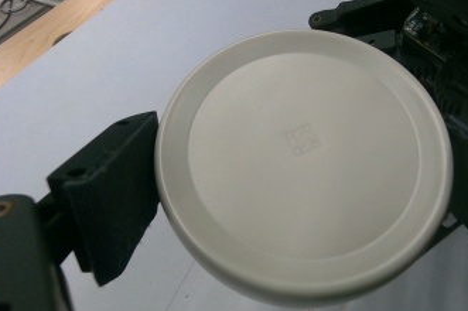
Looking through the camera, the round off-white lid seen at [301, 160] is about 8 centimeters away.
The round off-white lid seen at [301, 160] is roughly 8 centimeters across.
